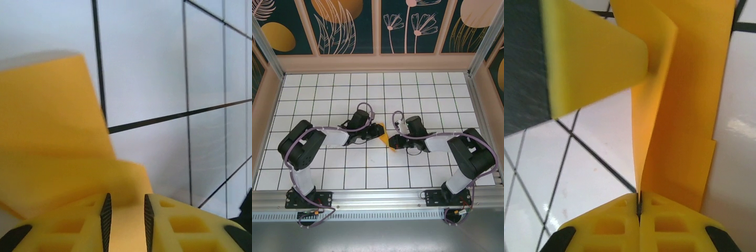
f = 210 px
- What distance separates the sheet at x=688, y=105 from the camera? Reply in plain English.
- About 10.4cm from the camera.
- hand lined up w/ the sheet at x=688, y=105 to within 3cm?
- No.
